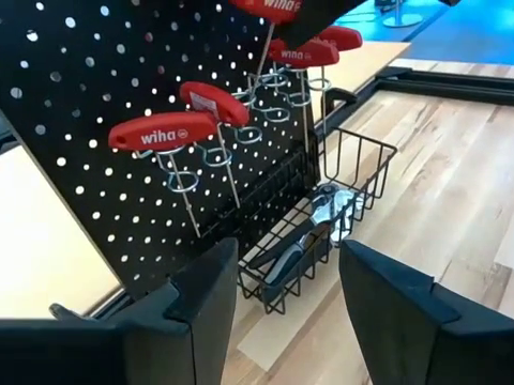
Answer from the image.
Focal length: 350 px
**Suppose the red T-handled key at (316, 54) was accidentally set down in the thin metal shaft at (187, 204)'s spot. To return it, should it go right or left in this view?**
right

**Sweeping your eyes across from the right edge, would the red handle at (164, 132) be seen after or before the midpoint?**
after

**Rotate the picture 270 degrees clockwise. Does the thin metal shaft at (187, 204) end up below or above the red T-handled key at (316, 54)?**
below

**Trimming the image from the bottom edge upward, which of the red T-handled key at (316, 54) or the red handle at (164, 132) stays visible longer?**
the red T-handled key

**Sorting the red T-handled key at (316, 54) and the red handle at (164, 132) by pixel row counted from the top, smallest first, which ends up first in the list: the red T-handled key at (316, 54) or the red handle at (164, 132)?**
the red T-handled key

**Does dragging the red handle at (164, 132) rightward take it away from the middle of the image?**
no

